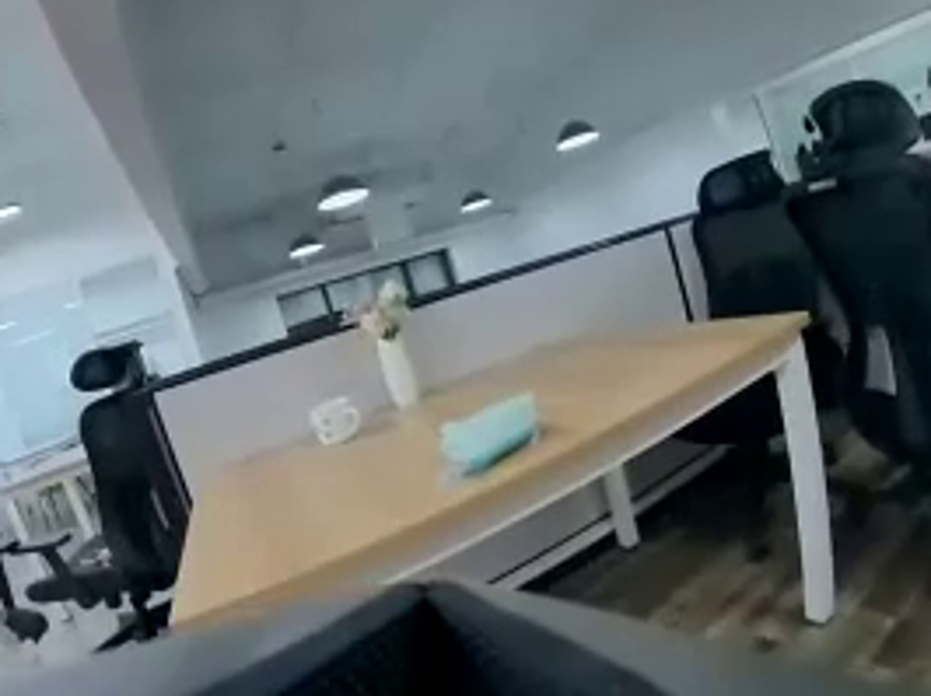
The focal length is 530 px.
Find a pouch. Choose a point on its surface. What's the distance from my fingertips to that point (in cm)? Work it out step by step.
Where the fingertips would meet: at (392, 572), depth: about 10.7 cm
Pouch: at (491, 438), depth: about 74.0 cm
Ahead = object depth - fingertip depth = 74.0 - 10.7 = 63.3 cm
Right of the fingertips: about 10.2 cm
Down from the fingertips: about 11.0 cm
Straight-line distance = sqrt(ahead^2 + right^2 + down^2) = sqrt(63.3^2 + 10.2^2 + 11.0^2) = 65.1 cm
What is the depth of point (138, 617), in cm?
173.9
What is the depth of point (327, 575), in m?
0.576
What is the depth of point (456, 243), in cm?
794.1
